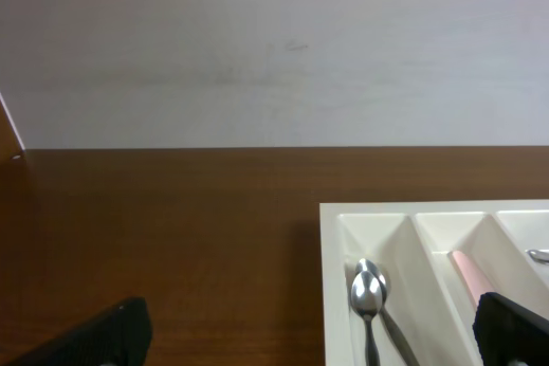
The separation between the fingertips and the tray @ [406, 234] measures 0.261 m.
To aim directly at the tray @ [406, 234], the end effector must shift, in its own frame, down.
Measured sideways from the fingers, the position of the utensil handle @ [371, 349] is 0.044 m right.
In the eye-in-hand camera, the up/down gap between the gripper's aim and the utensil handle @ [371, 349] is 0.155 m down.
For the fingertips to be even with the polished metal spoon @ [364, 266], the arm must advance 0.179 m.
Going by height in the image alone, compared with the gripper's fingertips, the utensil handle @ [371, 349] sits lower.
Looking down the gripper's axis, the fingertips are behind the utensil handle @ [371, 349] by 0.114 m.
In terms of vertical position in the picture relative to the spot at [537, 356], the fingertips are further up.
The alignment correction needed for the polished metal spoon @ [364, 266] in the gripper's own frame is 0.045 m right and 0.126 m down.
